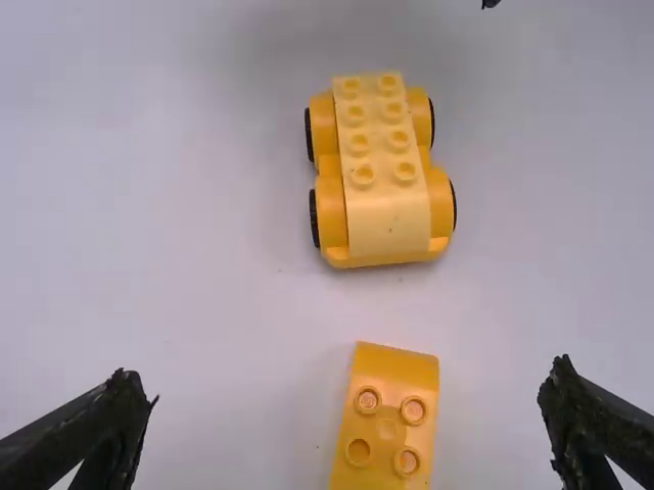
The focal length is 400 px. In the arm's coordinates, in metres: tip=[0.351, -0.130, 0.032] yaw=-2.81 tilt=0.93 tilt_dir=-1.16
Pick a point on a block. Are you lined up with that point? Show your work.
Block: pixel (386, 425)
Going straight down, the gripper lands at: (354, 411)
Offset right in the picture ~ 0.010 m
Offset up in the picture ~ -0.005 m
Picture right, in the arm's axes = (cos(yaw), sin(yaw)) = (cos(-2.81), sin(-2.81)) = (-0.946, -0.326)
Picture up, in the arm's axes = (-sin(yaw), cos(yaw)) = (0.326, -0.946)
Move = offset right * picture right + offset up * picture up = 0.010 * (-0.946, -0.326) + (-0.005) * (0.326, -0.946) = (-0.011, 0.001) m
New position = tip + move = (0.351, -0.130) + (-0.011, 0.001) = (0.340, -0.129) m
Distance to move = sqrt((-0.011)**2 + 0.001**2) = 0.011 m
Lined up (within 0.02 m)? 0.011 < 0.02, so yes
